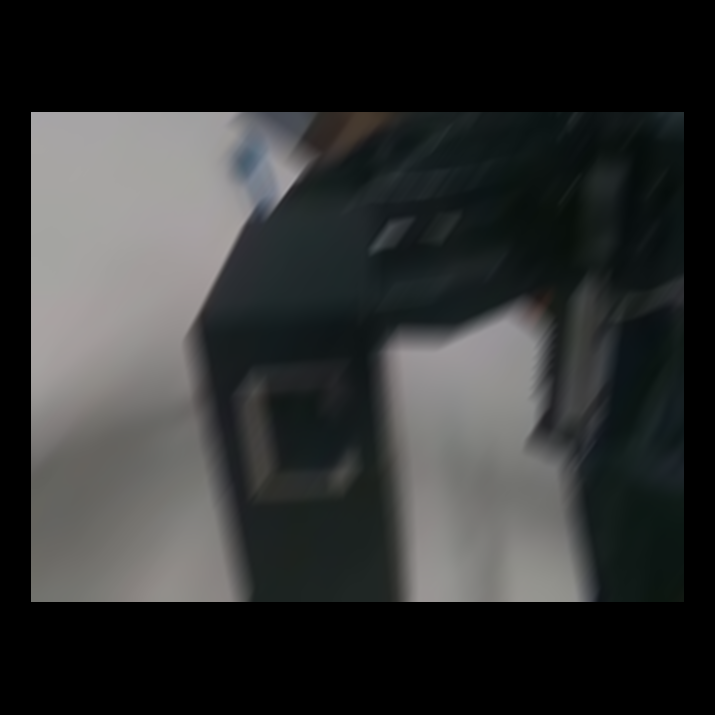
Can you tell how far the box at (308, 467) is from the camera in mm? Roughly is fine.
98 millimeters
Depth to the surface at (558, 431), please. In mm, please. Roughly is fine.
209 millimeters
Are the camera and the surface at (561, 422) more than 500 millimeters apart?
no
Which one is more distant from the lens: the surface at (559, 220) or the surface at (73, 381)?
the surface at (73, 381)
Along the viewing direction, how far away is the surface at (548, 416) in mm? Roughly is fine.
209 millimeters
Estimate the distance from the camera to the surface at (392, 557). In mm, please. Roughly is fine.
103 millimeters
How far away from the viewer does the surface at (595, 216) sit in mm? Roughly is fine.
176 millimeters
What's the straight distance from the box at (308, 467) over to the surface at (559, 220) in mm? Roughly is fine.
98 millimeters
